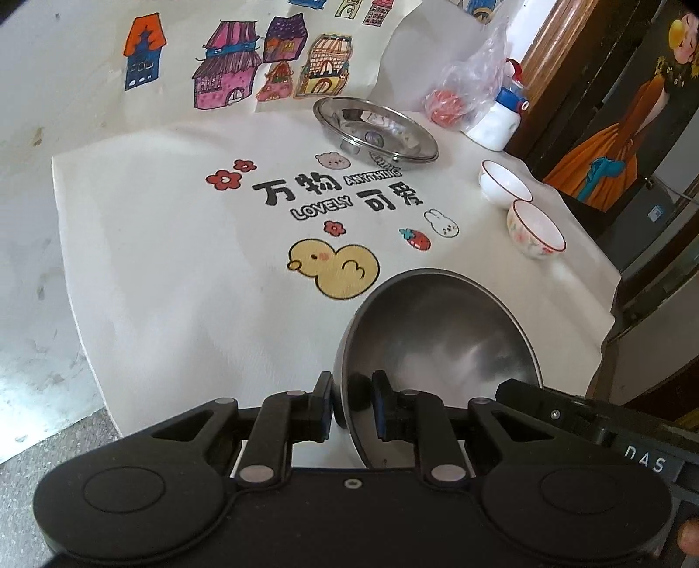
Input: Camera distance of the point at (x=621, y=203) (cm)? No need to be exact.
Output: 109 cm.
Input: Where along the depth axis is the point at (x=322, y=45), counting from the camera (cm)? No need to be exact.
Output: 33 cm.
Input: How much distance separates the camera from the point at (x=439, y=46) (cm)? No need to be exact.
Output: 44 cm.
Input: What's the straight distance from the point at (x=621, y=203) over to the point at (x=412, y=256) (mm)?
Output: 1514 mm.
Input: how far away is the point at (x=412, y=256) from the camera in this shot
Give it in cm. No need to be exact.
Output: 28 cm.
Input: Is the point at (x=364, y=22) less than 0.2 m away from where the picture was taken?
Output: No.
